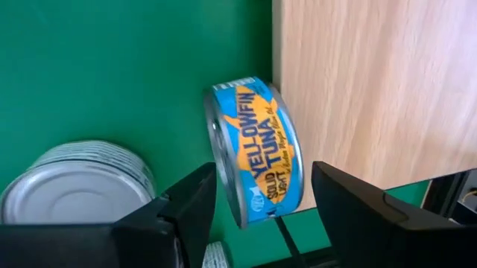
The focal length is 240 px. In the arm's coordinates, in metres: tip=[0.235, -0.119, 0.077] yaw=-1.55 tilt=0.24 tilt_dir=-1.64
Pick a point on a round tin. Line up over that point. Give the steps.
Round tin: at (252, 134)
Spot straight below the gripper: (260, 174)
Error right in the image ≈ -0.003 m
Error up in the image ≈ 0.017 m
Image right, in the arm's axes = (cos(yaw), sin(yaw)) = (cos(-1.55), sin(-1.55)) = (0.021, -1.000)
Image up, in the arm's axes = (-sin(yaw), cos(yaw)) = (1.000, 0.021)
Move = error right · image right + error up · image up = -0.003 · (0.021, -1.000) + 0.017 · (1.000, 0.021) = (0.017, 0.003) m
Goal = tip + move = (0.235, -0.119) + (0.017, 0.003) = (0.252, -0.116) m
Distance to move = √(0.017² + 0.003²) = 0.017 m
Lined up before moving (within 0.02 m)? 0.017 < 0.02, so yes
